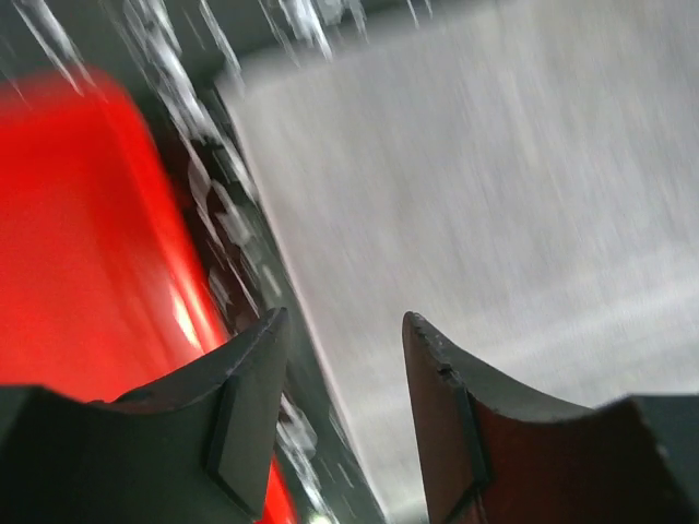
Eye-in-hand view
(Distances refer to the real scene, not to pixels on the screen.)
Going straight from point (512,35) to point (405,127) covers 4.1 inches.
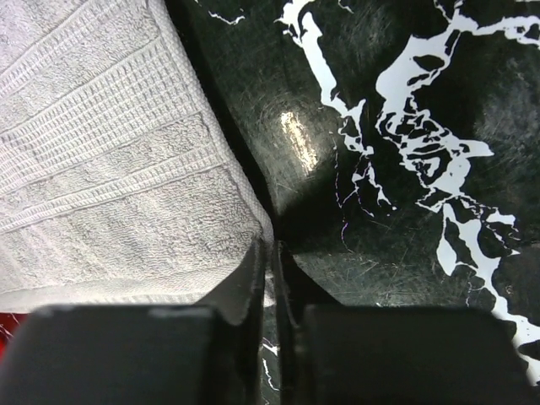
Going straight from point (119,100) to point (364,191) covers 4.3 inches.
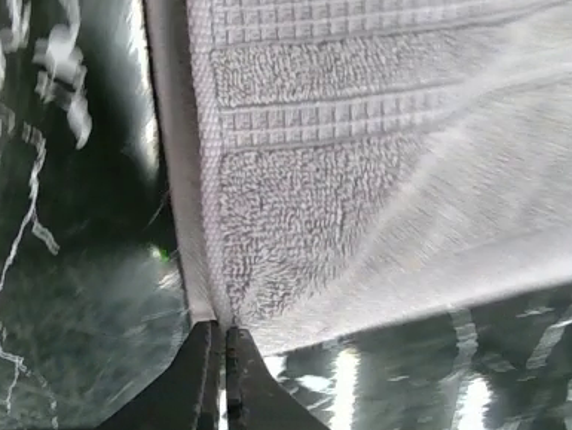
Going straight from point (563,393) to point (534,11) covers 6.9 inches.
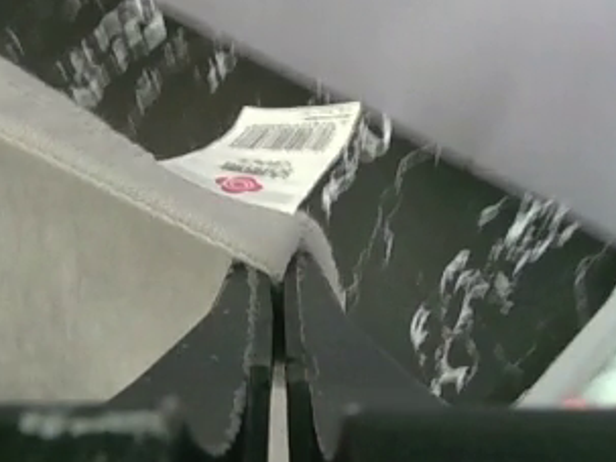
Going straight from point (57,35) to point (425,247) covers 13.1 inches.
